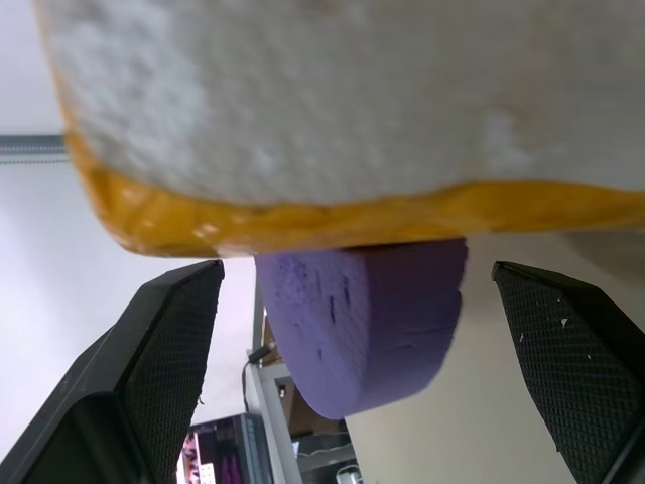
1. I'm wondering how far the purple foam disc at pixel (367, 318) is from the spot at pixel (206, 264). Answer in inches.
About 1.5 in
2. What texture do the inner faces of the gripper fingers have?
A fine grid-like texture
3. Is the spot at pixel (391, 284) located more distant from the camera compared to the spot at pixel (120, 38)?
Yes
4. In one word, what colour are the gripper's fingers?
Black
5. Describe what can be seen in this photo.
Two dark gripper fingers reach in from the lower left and right, with a purple block-like object with a rounded edge between them. A pale, blurry object with a shiny yellow-orange edge fills the top of the view. Behind them are a pale flat surface, white walls and some clutter around a metal frame.
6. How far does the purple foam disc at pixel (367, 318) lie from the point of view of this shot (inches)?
About 3.2 in
